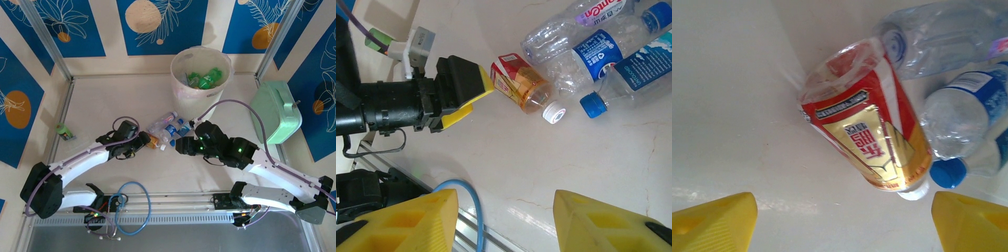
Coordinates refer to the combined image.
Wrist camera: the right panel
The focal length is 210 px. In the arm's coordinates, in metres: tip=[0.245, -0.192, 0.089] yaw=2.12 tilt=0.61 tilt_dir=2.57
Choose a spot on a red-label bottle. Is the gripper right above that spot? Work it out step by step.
Red-label bottle: at (869, 136)
Where the gripper would land: (792, 157)
Error right in the image ~ 0.026 m
Error up in the image ~ 0.024 m
Image right, in the arm's axes = (cos(yaw), sin(yaw)) = (cos(2.12), sin(2.12)) = (-0.522, 0.853)
Image up, in the arm's axes = (-sin(yaw), cos(yaw)) = (-0.853, -0.522)
Move = error right * image right + error up * image up = 0.026 * (-0.522, 0.853) + 0.024 * (-0.853, -0.522) = (-0.034, 0.010) m
New position = tip + move = (0.245, -0.192) + (-0.034, 0.010) = (0.211, -0.182) m
Distance to move = sqrt((-0.034)**2 + 0.010**2) = 0.035 m
Lined up (within 0.02 m)? 0.035 >= 0.02, so no
